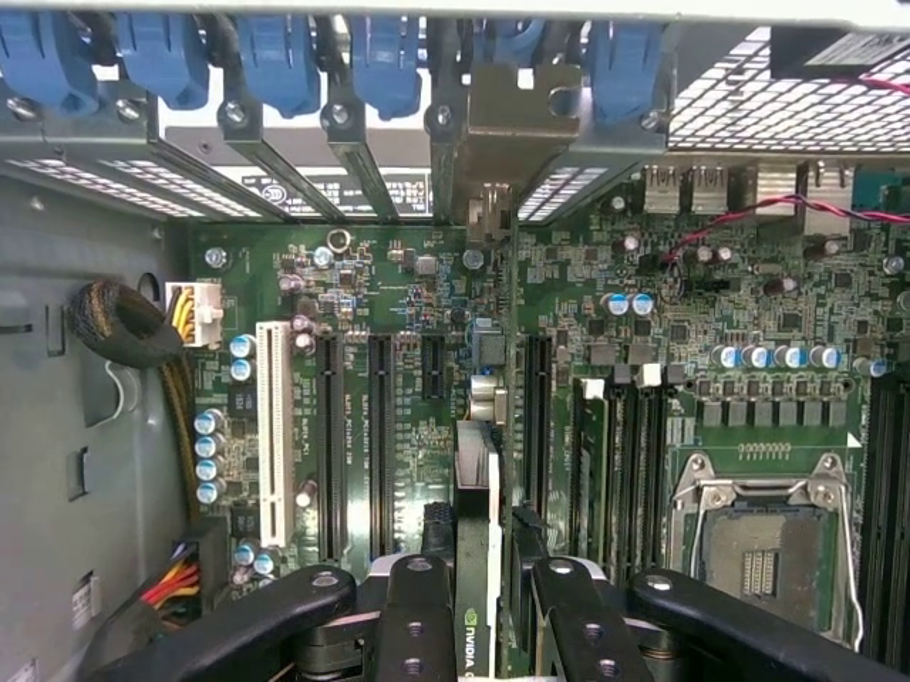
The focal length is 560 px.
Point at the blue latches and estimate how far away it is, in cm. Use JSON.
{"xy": [384, 58], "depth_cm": 9.6}
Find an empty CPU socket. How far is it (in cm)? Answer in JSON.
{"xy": [761, 549], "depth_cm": 23.0}
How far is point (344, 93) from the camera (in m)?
0.106
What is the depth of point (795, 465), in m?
0.229
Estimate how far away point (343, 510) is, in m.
0.224
